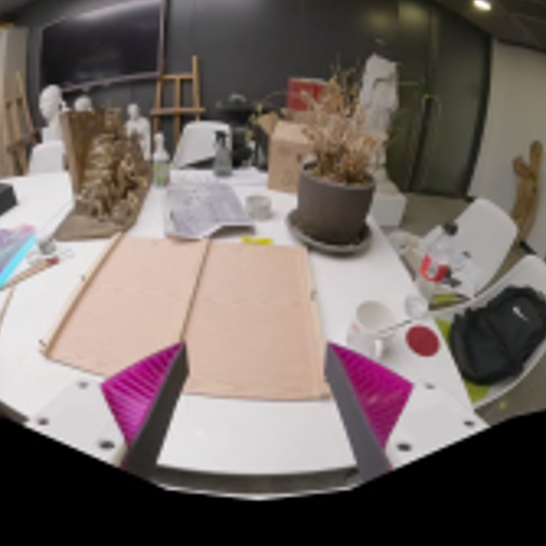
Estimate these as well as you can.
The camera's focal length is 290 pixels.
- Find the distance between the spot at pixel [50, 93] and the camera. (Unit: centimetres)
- 156cm
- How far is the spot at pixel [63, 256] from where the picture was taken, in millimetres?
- 664mm
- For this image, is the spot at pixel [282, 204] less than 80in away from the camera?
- yes
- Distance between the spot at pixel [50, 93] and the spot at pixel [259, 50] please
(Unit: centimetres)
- 202cm
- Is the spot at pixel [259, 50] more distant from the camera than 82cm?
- yes
